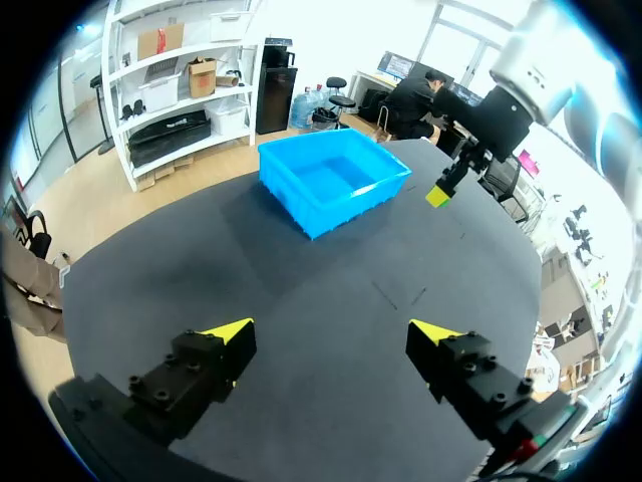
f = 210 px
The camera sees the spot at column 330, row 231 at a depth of 31.9 cm.
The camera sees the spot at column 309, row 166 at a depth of 39.4 cm.
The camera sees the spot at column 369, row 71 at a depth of 200.0 cm.
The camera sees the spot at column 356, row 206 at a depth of 31.5 cm.
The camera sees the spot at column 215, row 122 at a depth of 128.1 cm.
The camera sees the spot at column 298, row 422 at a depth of 15.9 cm.
